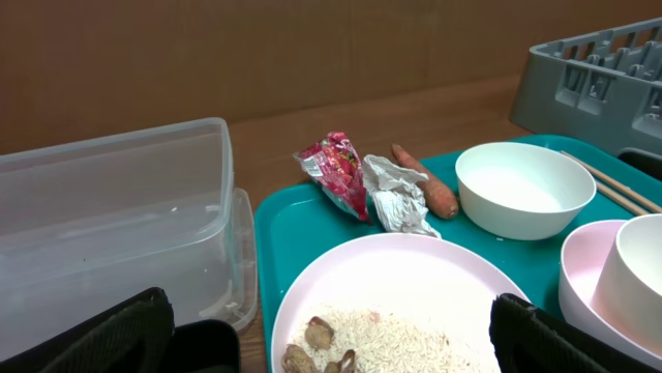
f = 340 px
Operator: In the actual world, point x=233, y=97 is how far from point x=594, y=234?
Robot: Just about 52.5 cm.
Operator: In the actual world, point x=42, y=332 is how far from point x=499, y=224?
Robot: Just about 36.9 cm.
Operator: In the actual world, point x=312, y=219 is how far from point x=438, y=247?
Robot: Just about 13.5 cm.
Operator: What distance is point x=182, y=198 from the camera at?
Robot: Point x=182, y=198 sits about 39.5 cm away.
Operator: At what distance from the camera does point x=594, y=234 appear?
Robot: Somewhere near 26.0 cm.
